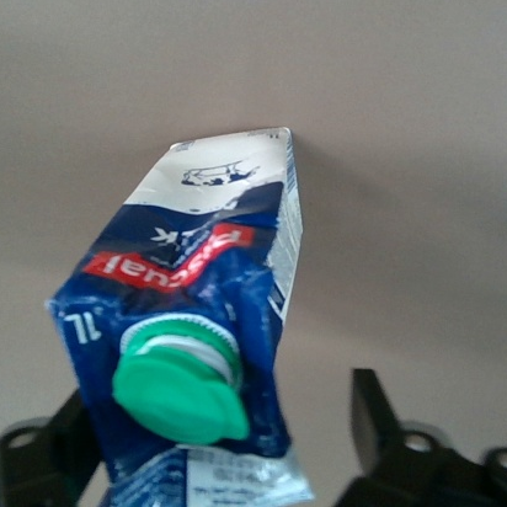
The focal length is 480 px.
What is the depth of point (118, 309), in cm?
12.3
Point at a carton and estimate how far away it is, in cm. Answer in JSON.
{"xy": [201, 287], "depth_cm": 12.7}
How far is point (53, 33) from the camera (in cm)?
27.8
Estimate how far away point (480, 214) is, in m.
0.301
